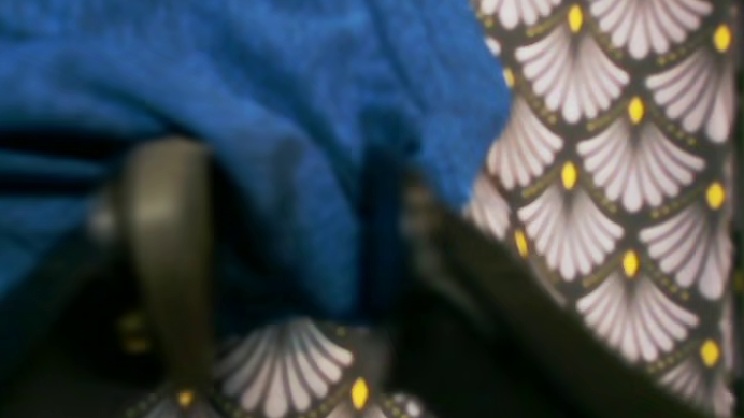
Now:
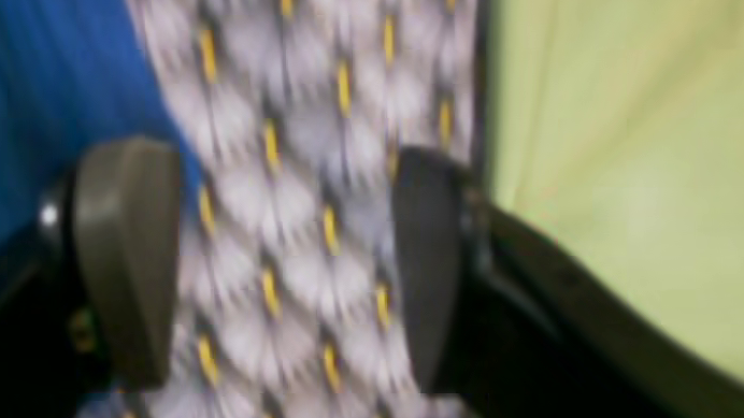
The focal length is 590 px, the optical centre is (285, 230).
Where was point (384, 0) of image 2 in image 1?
hidden
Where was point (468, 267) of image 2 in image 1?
on the gripper
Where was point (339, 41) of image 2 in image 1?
out of view
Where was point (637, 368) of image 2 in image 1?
on the gripper
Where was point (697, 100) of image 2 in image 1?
out of view
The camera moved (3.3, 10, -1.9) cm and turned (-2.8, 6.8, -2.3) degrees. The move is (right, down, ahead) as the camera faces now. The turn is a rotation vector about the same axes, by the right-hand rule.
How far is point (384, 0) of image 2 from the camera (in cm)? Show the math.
Match in image 1: hidden, so can't triangulate
Estimated depth ≈ 17.2 cm
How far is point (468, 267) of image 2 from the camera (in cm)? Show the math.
Match in image 1: it moves with the camera, so can't triangulate
Estimated depth ≈ 8.3 cm
